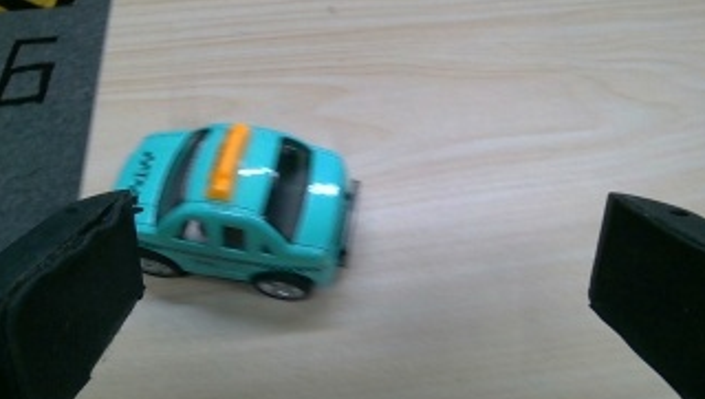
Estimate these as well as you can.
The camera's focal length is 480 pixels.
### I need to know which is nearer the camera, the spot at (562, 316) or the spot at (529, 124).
the spot at (562, 316)

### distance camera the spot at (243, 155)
approximately 115 mm

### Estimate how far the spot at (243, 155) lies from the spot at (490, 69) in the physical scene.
approximately 110 mm

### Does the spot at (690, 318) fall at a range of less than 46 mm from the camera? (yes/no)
no

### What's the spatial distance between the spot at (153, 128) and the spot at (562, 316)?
approximately 140 mm

